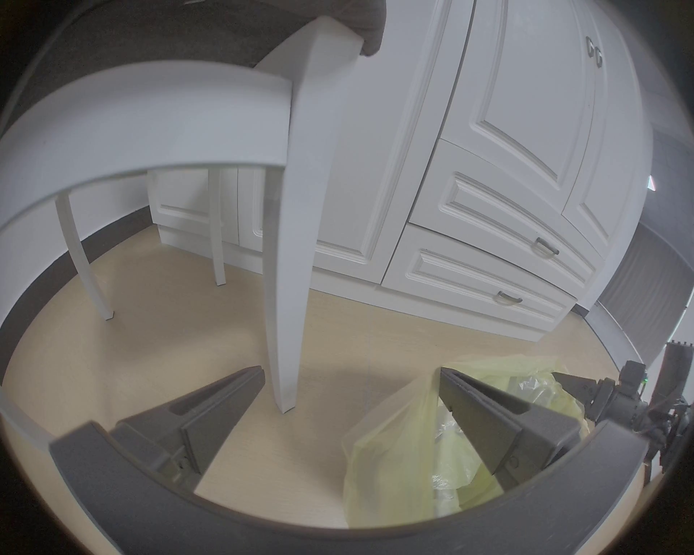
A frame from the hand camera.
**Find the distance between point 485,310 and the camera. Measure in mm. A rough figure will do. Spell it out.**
Four hundred ninety-seven millimetres.

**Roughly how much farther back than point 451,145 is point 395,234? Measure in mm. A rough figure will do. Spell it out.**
One hundred twenty-six millimetres.

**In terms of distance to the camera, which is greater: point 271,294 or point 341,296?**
Point 341,296.

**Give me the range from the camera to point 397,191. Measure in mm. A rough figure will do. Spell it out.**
Three hundred fifty-five millimetres.

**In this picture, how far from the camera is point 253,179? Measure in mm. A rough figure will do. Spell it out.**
Three hundred sixty-nine millimetres.

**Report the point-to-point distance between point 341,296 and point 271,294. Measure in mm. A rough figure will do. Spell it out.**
Four hundred twenty-nine millimetres.

